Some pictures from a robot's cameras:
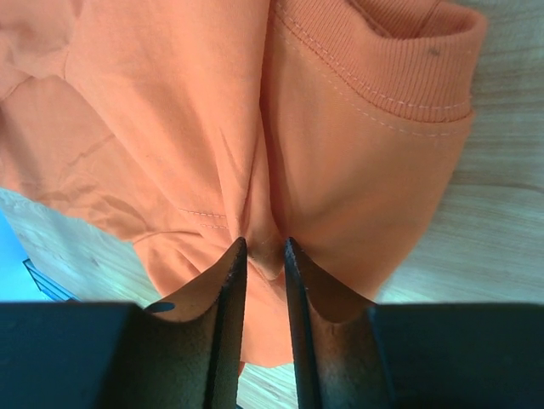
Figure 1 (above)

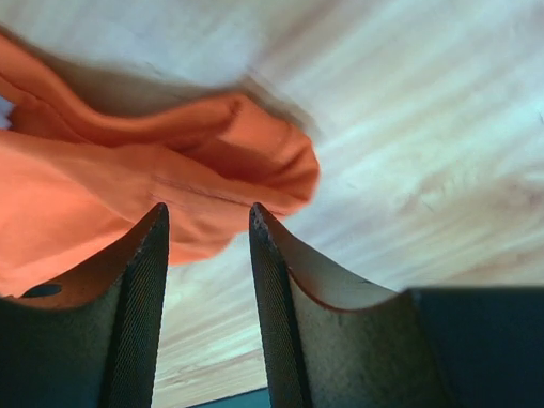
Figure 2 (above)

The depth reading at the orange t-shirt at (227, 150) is 17 cm.
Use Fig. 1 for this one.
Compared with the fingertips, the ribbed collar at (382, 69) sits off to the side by 3 cm right.
